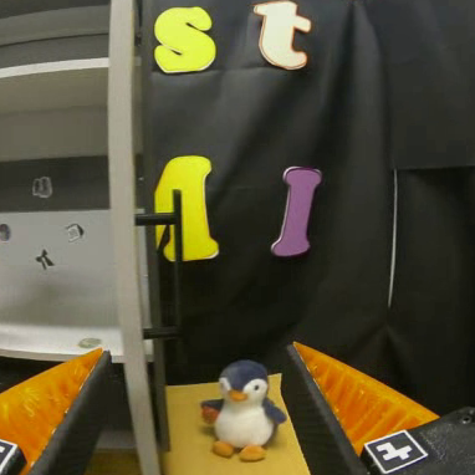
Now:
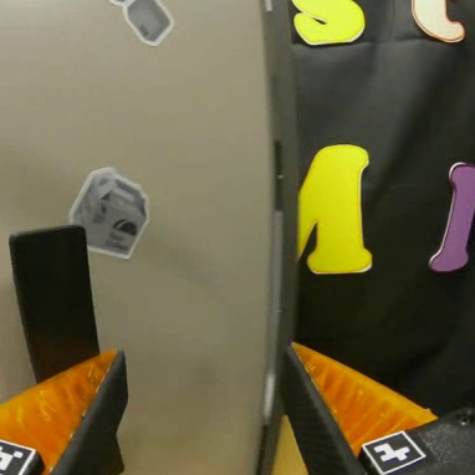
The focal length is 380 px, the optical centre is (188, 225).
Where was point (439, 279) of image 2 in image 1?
[283, 262]
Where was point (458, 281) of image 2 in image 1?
[301, 263]
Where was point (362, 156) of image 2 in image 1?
[205, 164]
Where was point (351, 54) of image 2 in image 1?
[200, 80]
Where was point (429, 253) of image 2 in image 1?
[270, 241]
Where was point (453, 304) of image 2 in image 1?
[301, 282]
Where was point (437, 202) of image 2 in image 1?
[274, 199]
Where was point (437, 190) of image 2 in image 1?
[273, 190]
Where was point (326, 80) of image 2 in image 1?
[177, 102]
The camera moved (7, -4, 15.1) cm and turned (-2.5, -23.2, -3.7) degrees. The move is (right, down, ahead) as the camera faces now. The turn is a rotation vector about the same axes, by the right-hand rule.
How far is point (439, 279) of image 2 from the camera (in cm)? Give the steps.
Same point in image 1: (283, 262)
Lens distortion: too large to triangulate
Depth ≈ 82.3 cm
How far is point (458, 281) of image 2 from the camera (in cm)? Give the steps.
Same point in image 1: (301, 263)
Lens distortion: too large to triangulate
Depth ≈ 80.6 cm
